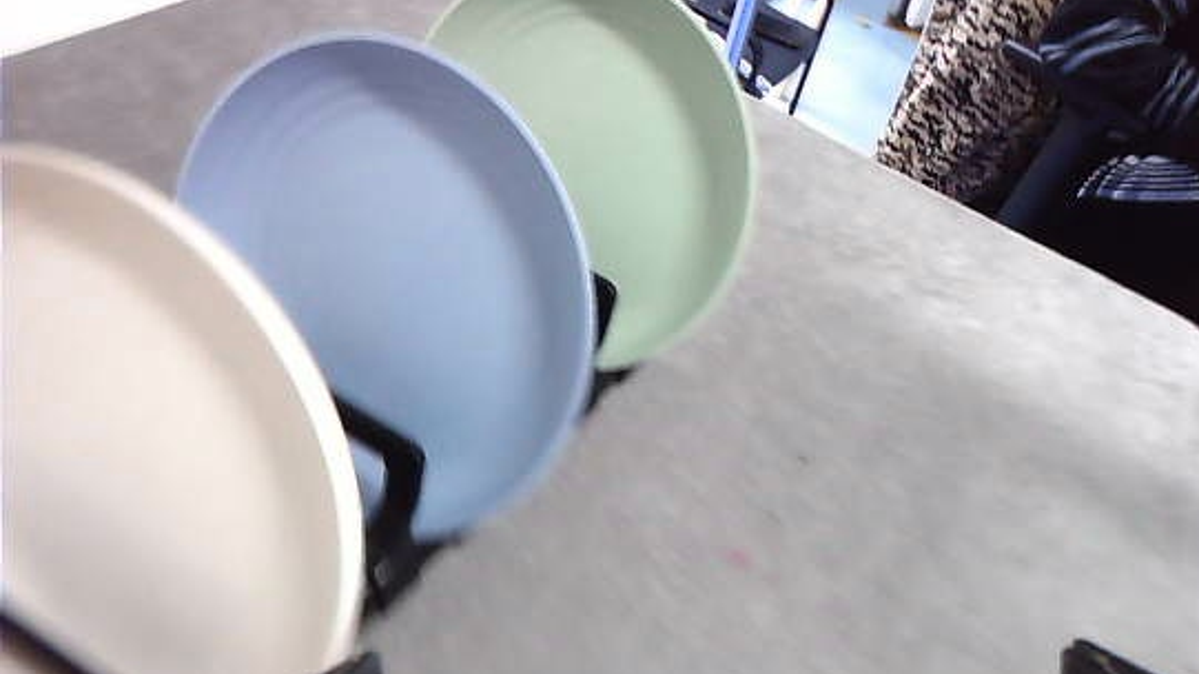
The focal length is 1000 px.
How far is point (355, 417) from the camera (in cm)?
40.8
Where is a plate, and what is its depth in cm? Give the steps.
Location: (382, 187)
Opposite edges: (276, 57), (557, 453)
Size in pixels = sqrt((557 - 276)**2 + (453 - 57)**2) = 486 px
Real size ~ 19.5 cm
Distance = focal length * real size / size in pixels = 1000 * 19.5 / 486 = 40.1 cm
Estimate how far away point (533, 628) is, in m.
0.452
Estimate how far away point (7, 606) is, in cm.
31.2
